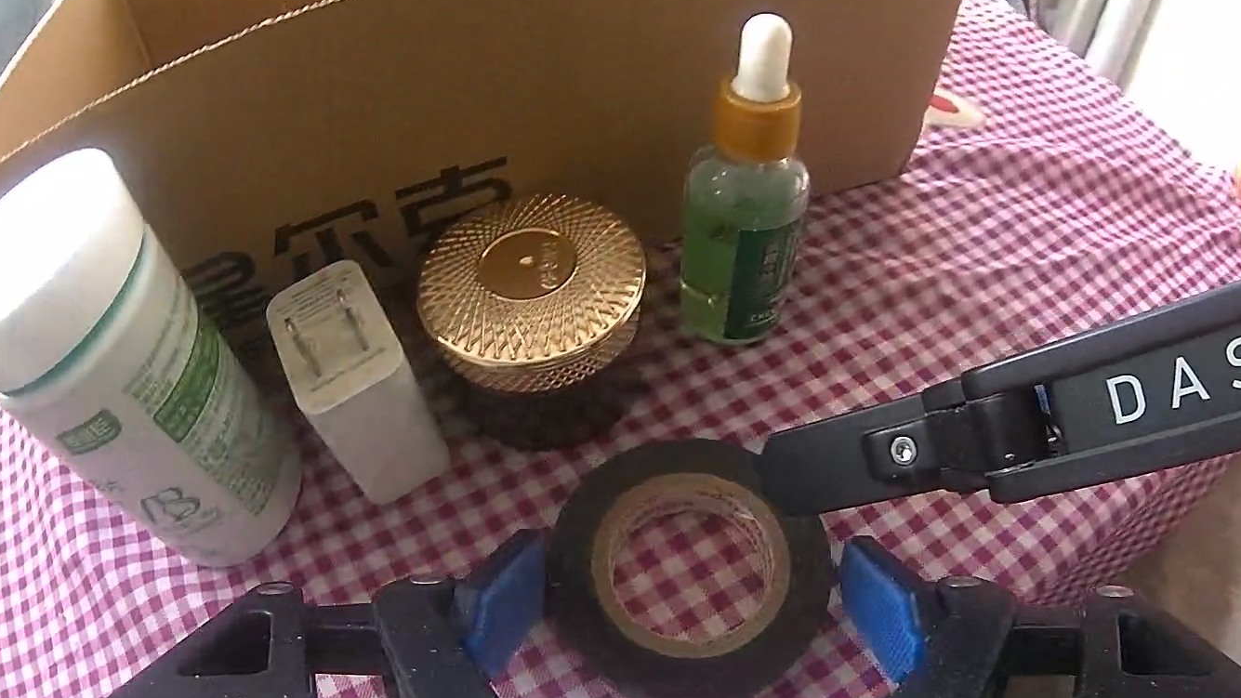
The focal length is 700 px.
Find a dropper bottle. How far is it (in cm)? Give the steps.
Position in the image: (747, 183)
Edge pixels: (691, 167), (809, 192)
Size in the image = √((809 - 691)² + (192 - 167)²) = 121 px
Physical size ≈ 3.0 cm
Depth = focal length · physical size / size in the image = 700 · 3.0 / 121 = 17.4 cm
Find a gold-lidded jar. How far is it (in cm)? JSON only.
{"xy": [531, 288], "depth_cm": 15.5}
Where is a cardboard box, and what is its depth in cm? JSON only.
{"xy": [406, 32], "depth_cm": 12.4}
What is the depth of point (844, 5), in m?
0.171
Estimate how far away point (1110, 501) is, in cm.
17.9
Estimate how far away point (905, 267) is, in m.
0.221
